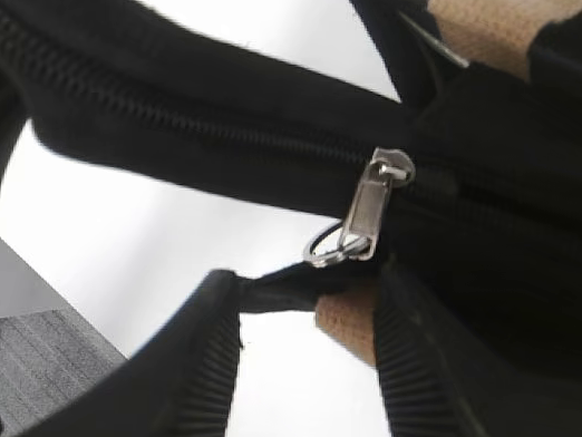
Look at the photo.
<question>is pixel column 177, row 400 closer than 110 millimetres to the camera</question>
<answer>Yep</answer>
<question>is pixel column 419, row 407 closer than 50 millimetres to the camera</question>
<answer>Nope</answer>
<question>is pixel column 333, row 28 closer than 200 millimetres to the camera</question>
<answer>Nope</answer>
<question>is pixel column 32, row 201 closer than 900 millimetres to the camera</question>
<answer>Yep</answer>
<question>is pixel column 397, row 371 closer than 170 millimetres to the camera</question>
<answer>Yep</answer>
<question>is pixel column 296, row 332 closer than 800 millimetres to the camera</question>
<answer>Yep</answer>
